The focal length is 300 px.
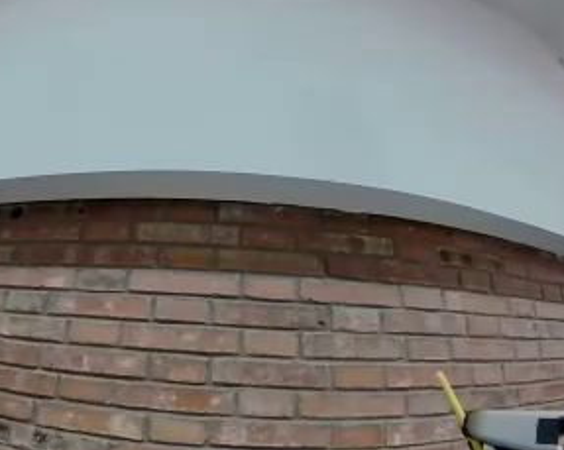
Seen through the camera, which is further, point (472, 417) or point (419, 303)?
point (419, 303)

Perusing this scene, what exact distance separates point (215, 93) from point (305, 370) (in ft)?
2.018

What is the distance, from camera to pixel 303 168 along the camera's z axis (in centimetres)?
58.6

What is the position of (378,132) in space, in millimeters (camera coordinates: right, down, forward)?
(214, -206, 680)

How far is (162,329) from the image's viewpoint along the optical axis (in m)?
0.515

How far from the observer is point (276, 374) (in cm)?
52.1

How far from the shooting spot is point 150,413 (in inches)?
16.97

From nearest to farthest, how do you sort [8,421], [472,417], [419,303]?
[472,417]
[8,421]
[419,303]

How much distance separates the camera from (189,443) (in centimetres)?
42.0

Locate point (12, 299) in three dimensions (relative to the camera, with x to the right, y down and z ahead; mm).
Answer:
(-586, 135, 467)

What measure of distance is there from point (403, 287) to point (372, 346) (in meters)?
0.163

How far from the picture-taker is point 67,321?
0.477 meters

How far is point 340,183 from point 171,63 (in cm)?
49.5

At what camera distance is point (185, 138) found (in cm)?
57.0

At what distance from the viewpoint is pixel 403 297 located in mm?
662

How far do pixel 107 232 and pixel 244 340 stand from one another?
389 millimetres

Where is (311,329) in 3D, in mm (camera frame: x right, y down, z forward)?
(65, 207, 581)

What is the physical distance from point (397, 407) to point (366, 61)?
0.855m

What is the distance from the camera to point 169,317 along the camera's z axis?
0.530m

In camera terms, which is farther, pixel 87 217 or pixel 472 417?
pixel 87 217

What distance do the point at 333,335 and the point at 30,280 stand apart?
677 mm

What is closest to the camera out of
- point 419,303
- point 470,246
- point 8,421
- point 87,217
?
point 8,421

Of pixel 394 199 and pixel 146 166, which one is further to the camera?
pixel 394 199
